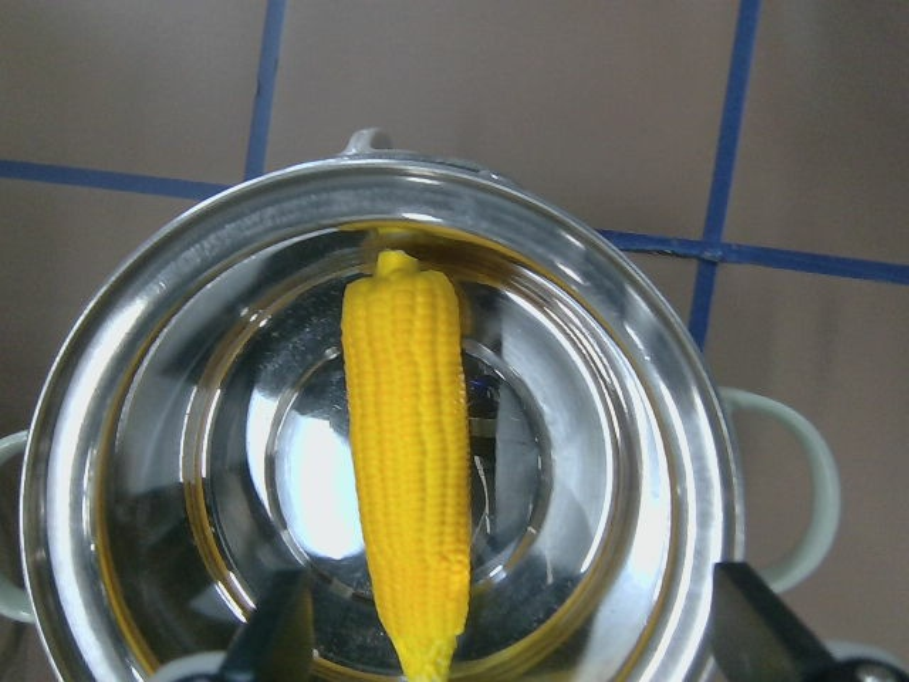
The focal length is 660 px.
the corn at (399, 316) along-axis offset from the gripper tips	9.7 centimeters.
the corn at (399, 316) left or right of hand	Left.
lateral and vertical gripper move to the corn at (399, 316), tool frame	Left 3.5 centimeters / up 5.8 centimeters.
